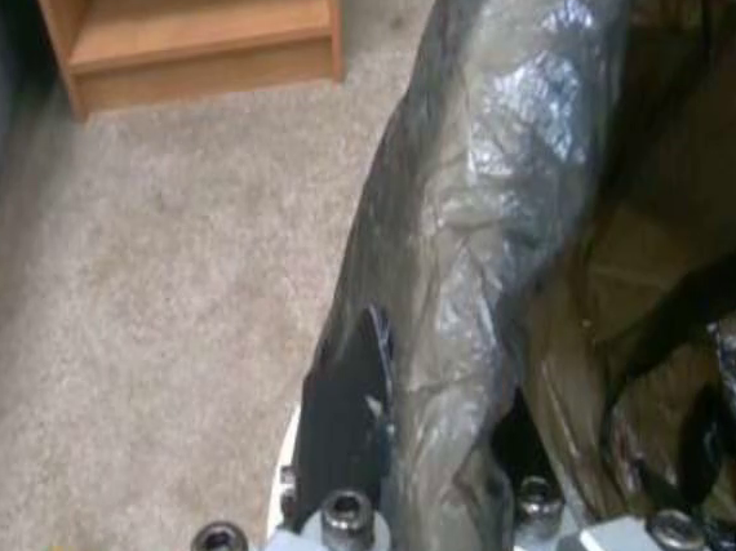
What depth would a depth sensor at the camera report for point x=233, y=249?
About 0.728 m from the camera.
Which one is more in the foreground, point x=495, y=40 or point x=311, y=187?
Point x=495, y=40 sits closer.
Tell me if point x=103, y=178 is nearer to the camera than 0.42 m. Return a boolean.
False
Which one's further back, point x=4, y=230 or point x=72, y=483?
Point x=4, y=230, by depth.
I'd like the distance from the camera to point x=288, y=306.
0.673 m or so.
